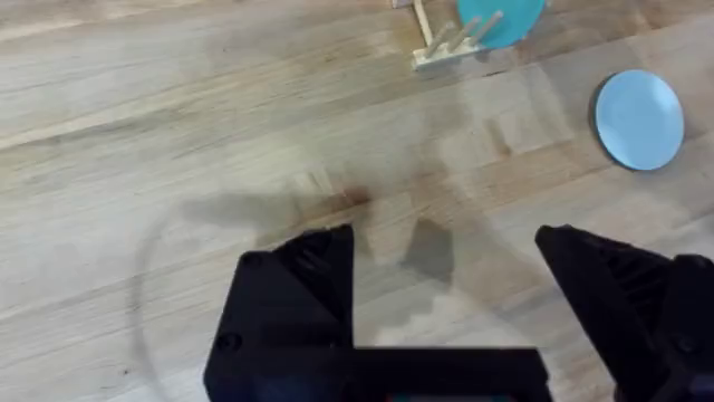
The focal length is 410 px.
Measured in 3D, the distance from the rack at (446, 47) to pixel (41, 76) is 37 cm.
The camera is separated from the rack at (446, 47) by 41 cm.
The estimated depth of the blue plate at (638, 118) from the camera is 46 cm.
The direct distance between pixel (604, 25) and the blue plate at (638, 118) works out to 12 cm.
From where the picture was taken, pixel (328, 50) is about 40 cm away.
